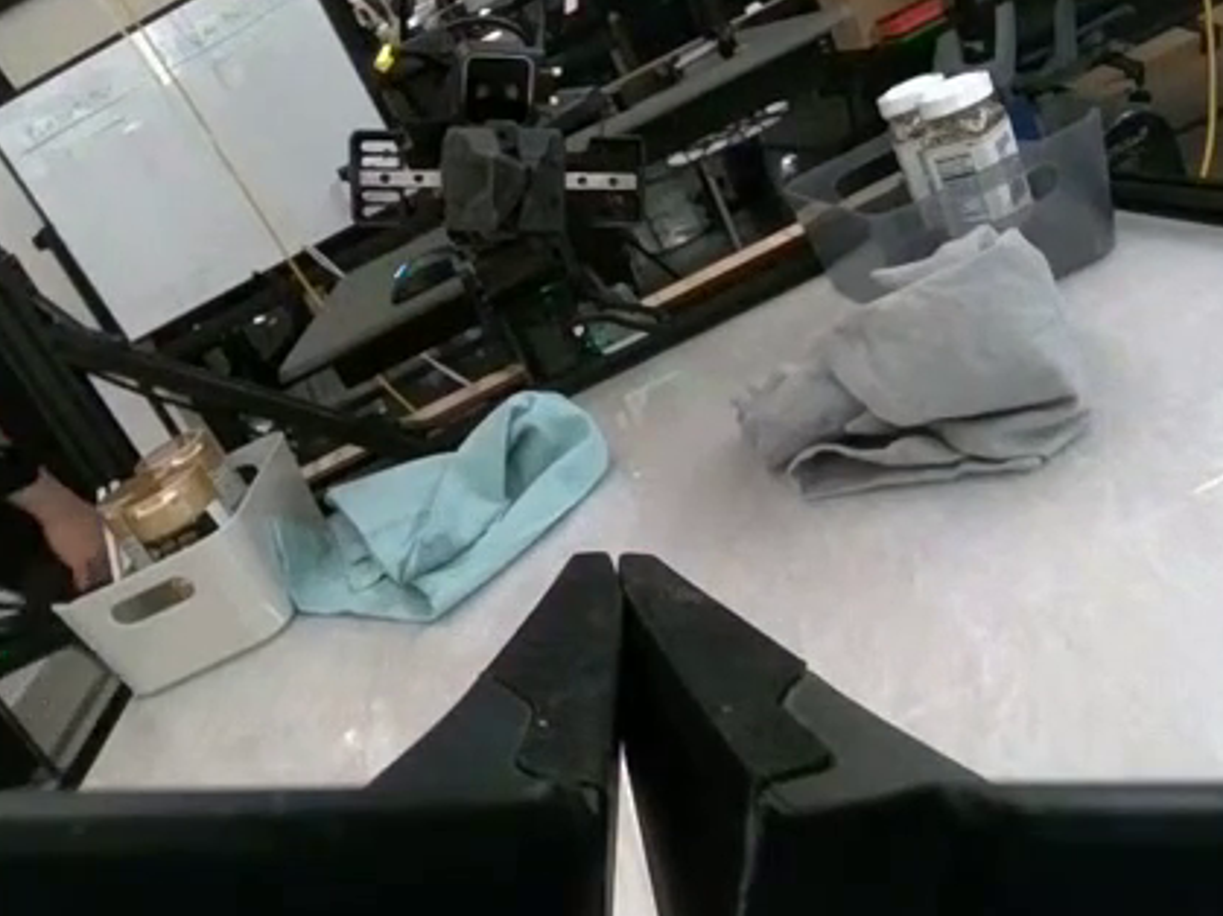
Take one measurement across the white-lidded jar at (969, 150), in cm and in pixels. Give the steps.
True size ≈ 5.8 cm
Edge pixels: (927, 163), (1014, 138)
Apparent size = √((1014 − 927)² + (163 − 138)²) = 91 px
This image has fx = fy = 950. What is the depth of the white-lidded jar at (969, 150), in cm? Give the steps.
Distance = focal length × true size / apparent size = 950 × 5.8 / 91 = 60.5 cm
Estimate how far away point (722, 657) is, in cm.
7.8
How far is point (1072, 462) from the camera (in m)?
0.394
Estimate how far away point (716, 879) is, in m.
0.068
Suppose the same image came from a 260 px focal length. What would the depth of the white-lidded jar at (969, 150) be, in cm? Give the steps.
Distance = focal length × true size / apparent size = 260 × 5.8 / 91 = 16.6 cm
